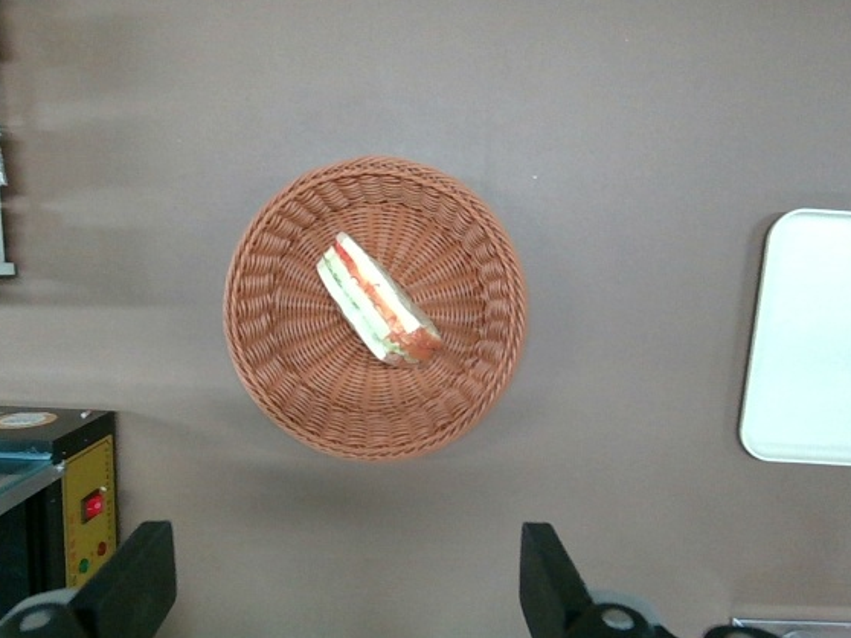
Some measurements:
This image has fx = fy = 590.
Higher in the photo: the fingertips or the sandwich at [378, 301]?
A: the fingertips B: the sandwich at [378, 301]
B
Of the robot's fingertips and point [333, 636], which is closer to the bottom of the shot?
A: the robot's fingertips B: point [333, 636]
B
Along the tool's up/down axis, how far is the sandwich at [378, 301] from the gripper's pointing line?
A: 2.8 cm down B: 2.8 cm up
B
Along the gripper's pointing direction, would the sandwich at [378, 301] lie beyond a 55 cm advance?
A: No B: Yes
A
